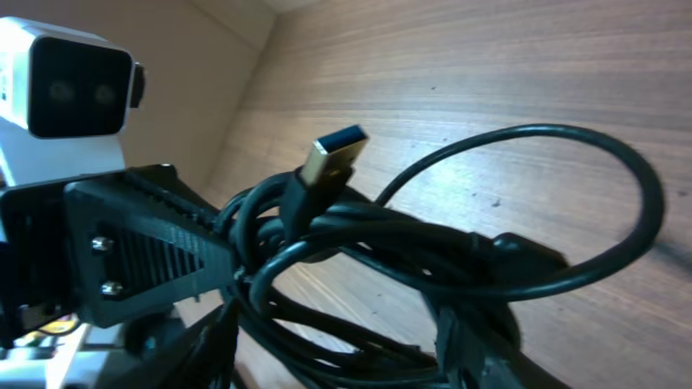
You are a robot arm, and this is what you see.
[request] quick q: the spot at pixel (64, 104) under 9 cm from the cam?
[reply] Nope
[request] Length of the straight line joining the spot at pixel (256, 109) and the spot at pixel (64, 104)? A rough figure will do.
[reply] Around 73 cm
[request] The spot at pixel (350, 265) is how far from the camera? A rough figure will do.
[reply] Around 49 cm
